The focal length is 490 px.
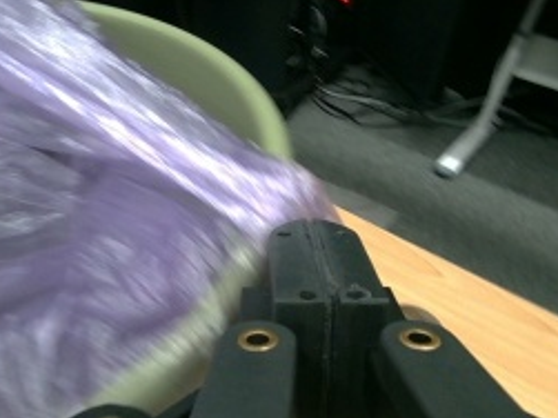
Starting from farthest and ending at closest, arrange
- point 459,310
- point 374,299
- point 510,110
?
1. point 510,110
2. point 459,310
3. point 374,299

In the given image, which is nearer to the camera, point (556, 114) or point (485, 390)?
point (485, 390)

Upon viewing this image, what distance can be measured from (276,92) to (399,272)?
4.551ft

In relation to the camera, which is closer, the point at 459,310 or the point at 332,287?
the point at 332,287

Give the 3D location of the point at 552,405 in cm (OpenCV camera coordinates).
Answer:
(17.3, 12.5, 30.4)

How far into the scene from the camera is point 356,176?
1574 mm

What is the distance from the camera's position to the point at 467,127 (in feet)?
6.12

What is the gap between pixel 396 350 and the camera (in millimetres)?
67

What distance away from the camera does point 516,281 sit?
1.30m

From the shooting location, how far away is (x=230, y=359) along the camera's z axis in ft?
0.21

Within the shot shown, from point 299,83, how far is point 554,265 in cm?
103.6

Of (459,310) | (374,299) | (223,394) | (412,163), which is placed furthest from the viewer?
(412,163)

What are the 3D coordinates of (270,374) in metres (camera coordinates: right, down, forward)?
(-0.001, 0.021, 0.061)

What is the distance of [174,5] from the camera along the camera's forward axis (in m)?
1.46

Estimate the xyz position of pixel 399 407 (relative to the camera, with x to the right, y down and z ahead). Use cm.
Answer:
(1.6, 2.6, 6.3)

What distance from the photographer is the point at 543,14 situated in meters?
1.60

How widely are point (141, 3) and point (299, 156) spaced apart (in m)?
0.68

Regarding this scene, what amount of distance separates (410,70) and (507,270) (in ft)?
2.55

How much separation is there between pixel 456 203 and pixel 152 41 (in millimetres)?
1453

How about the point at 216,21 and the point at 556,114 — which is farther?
the point at 556,114

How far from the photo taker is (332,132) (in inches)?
69.52

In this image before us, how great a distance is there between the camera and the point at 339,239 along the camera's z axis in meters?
0.11

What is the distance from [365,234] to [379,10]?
1606 mm
